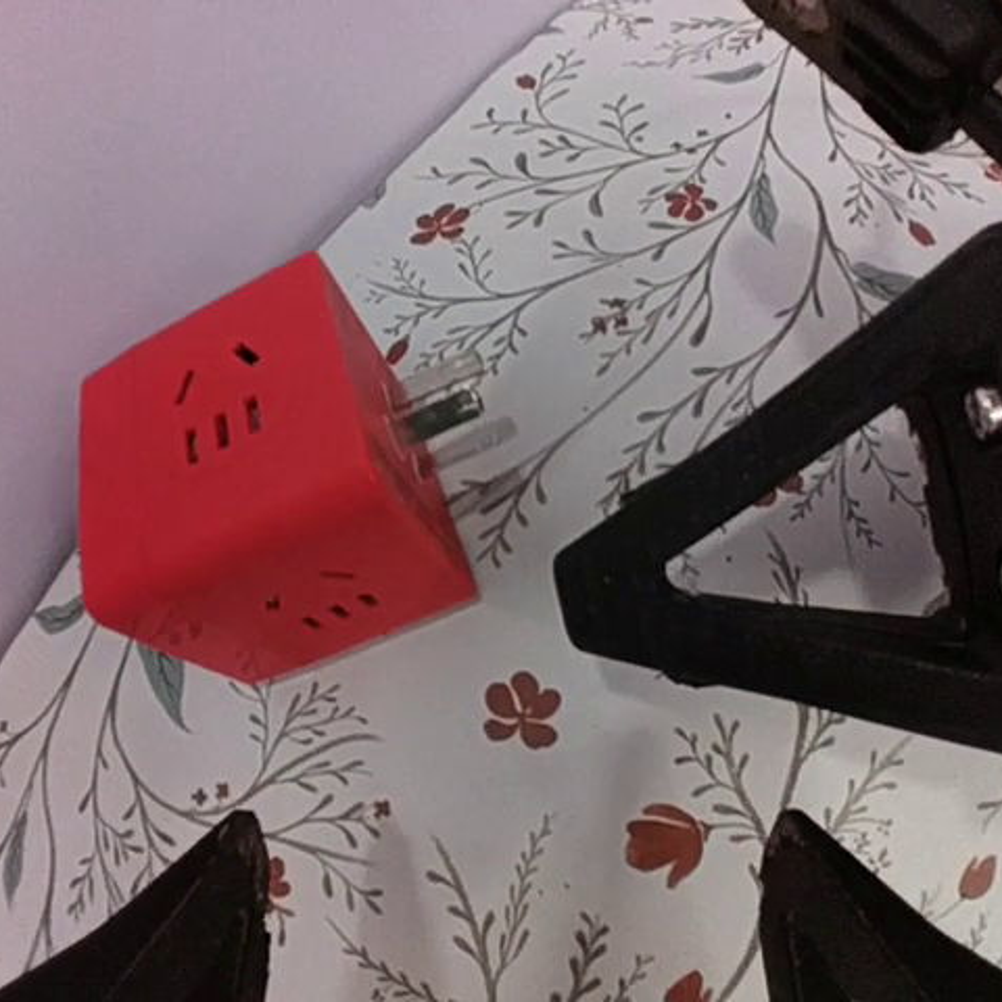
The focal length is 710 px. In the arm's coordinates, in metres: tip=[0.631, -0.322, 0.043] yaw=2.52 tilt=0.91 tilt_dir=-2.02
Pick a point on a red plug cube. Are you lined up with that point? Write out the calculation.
Red plug cube: at (266, 531)
Going straight down, the gripper lands at: (560, 848)
Gap right in the image ≈ -0.035 m
Gap up in the image ≈ 0.047 m
Image right, in the arm's axes = (cos(yaw), sin(yaw)) = (cos(2.52), sin(2.52)) = (-0.813, 0.582)
Image up, in the arm's axes = (-sin(yaw), cos(yaw)) = (-0.582, -0.813)
Move = gap right × image right + gap up × image up = -0.035 × (-0.813, 0.582) + 0.047 × (-0.582, -0.813) = (0.001, -0.059) m
New position = tip + move = (0.631, -0.322) + (0.001, -0.059) = (0.632, -0.381) m
Distance to move = √(0.001² + (-0.059)²) = 0.059 m
Lined up (within 0.02 m)? 0.059 ≥ 0.02, so no
